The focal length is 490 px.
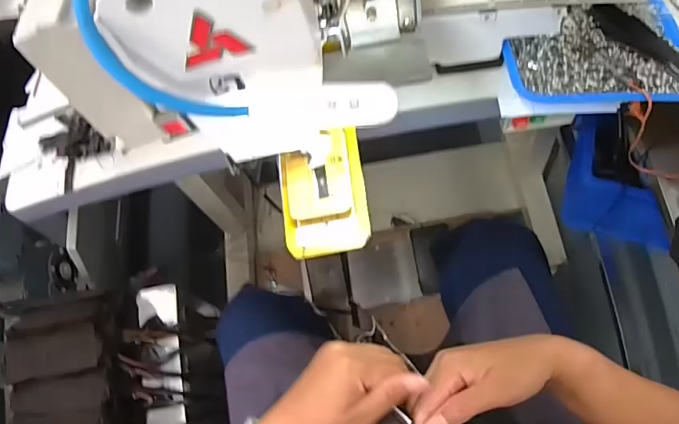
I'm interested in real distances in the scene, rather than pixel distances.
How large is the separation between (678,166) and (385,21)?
53.5 cm

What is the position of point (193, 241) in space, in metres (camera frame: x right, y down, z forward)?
(-0.416, 0.077, 1.356)

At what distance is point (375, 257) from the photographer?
3.937ft

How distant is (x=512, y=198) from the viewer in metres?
1.179

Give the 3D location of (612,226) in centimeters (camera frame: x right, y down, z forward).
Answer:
(53.8, 2.2, 87.0)

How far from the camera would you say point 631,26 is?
0.582 meters

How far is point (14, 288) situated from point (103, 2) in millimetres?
931

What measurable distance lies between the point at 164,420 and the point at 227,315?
24.9cm

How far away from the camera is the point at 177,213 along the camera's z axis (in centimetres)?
137.0

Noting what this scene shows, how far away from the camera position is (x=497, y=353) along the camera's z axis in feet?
1.119

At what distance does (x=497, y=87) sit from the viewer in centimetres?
59.9

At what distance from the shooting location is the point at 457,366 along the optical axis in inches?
13.33

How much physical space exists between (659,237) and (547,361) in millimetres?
664

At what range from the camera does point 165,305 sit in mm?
807

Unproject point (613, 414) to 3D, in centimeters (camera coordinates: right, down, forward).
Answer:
(21.5, 16.0, 32.3)

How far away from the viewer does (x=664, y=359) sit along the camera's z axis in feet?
3.524
